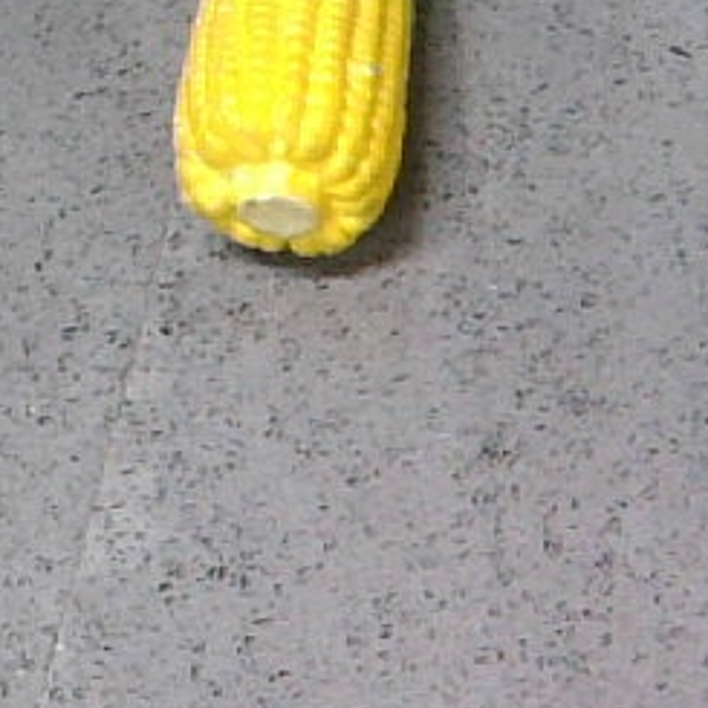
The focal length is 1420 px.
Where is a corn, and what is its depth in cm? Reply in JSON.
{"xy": [299, 56], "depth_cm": 31.3}
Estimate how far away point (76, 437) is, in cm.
31.3
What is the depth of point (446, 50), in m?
0.379
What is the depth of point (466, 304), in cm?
33.2
